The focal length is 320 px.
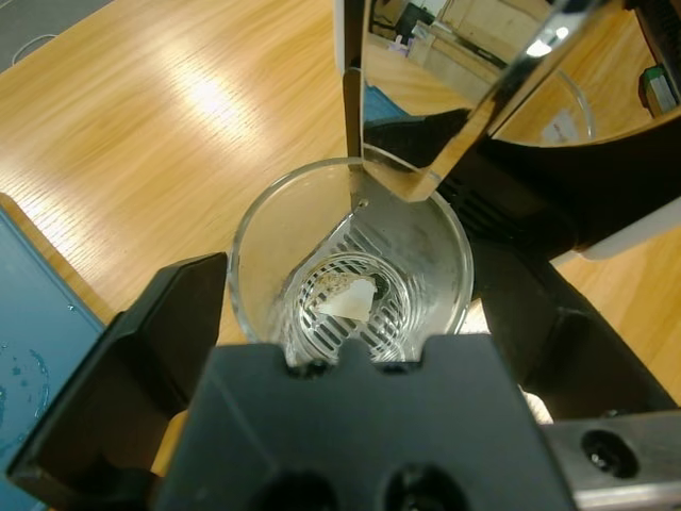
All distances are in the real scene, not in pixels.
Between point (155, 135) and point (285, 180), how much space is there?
199mm

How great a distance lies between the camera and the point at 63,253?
0.674 ft

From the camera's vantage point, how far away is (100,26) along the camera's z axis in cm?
27.0

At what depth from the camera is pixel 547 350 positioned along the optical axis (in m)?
0.078

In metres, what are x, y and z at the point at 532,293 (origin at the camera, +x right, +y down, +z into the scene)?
(0.048, 0.005, 0.082)

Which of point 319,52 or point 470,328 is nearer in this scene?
point 470,328

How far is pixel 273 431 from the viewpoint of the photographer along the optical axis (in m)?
0.045

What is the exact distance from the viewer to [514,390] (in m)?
0.049

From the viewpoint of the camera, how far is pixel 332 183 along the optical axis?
0.111 m

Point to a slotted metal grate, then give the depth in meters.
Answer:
(347, 302), 0.171 meters

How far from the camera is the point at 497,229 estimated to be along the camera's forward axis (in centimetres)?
10.0

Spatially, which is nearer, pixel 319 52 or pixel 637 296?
pixel 637 296

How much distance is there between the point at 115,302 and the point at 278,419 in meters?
0.201

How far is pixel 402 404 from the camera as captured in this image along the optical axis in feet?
0.156

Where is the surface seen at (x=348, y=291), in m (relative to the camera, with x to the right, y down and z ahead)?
(0.000, 0.008, 0.172)

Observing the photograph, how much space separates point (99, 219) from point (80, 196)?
0.085ft

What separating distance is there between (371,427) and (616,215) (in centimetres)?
7.3

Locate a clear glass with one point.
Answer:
[351, 266]

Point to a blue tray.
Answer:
[31, 310]

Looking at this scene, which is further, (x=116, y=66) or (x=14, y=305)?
(x=116, y=66)

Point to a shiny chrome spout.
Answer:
[425,118]
